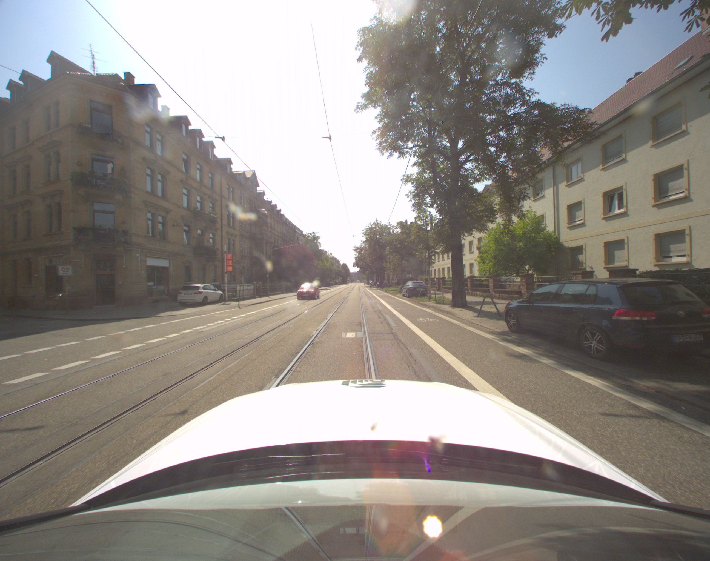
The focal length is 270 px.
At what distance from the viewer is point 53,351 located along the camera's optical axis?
21.3 feet

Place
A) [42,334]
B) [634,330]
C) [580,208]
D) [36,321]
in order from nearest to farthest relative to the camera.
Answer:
1. [634,330]
2. [42,334]
3. [36,321]
4. [580,208]

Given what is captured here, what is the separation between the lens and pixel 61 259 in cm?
1872

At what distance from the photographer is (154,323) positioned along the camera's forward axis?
35.8ft

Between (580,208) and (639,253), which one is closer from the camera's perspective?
(639,253)

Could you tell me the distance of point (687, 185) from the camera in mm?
12130

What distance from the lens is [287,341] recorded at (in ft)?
22.1

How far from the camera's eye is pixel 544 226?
2176 cm

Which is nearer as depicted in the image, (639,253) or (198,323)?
(198,323)

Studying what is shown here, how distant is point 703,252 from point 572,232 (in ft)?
24.1

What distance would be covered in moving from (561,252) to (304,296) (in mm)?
21037

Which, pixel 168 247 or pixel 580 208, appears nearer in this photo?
pixel 580 208

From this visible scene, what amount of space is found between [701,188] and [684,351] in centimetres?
1253

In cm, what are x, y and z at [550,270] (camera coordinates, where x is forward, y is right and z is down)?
(2093, 1504, -64)

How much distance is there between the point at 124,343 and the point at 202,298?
528 inches

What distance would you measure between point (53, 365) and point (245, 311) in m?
9.76

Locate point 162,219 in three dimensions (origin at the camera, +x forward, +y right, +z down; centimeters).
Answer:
(2334, -1735, -520)

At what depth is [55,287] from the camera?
1968 centimetres

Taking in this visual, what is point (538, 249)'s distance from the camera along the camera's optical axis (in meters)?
18.7

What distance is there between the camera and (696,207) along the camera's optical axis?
11.8 meters

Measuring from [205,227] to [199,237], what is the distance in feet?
4.03

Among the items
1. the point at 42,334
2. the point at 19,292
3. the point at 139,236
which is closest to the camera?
the point at 42,334

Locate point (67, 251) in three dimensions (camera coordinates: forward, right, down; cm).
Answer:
(1819, -2003, -183)
